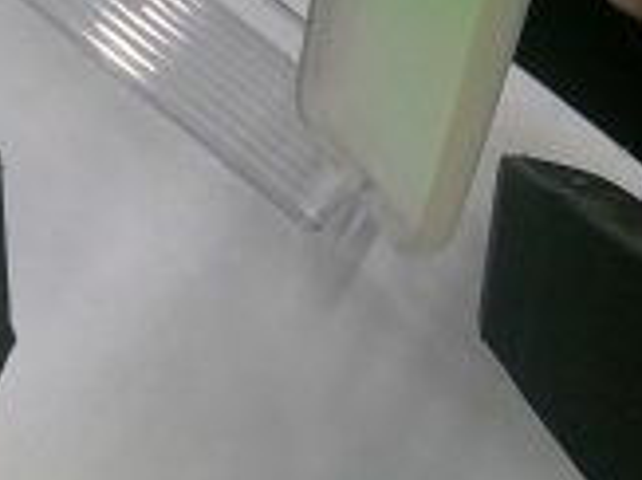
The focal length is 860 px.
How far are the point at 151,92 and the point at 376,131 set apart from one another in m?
0.14

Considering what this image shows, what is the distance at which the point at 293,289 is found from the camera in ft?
1.08

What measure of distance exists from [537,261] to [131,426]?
17.8 centimetres

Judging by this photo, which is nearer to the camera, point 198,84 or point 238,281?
point 238,281

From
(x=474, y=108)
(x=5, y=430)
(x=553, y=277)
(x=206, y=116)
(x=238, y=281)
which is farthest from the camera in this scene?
(x=206, y=116)

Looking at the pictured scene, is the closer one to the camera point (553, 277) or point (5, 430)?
point (553, 277)

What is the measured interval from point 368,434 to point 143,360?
3.41 inches

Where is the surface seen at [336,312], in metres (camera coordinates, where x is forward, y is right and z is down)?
(0.337, 0.004, 0.028)

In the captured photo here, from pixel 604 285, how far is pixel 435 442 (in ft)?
0.79

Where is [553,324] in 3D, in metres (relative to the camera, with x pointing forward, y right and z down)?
(0.104, 0.026, 0.010)

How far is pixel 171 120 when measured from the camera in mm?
345

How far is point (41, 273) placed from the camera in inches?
10.59

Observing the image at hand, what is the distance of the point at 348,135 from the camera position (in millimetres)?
256

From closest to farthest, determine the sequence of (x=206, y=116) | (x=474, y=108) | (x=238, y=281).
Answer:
(x=474, y=108) < (x=238, y=281) < (x=206, y=116)

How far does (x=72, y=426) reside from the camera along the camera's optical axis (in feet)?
0.81

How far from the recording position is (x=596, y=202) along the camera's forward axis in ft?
0.33

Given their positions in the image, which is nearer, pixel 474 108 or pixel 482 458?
pixel 474 108

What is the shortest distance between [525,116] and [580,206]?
1.391ft

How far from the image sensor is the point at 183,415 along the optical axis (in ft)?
0.89

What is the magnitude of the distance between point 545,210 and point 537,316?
13mm

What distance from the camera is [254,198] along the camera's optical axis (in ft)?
1.14

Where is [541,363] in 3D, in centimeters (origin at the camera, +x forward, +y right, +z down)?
(10.8, 2.5, 1.4)

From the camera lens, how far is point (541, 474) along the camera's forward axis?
13.77 inches
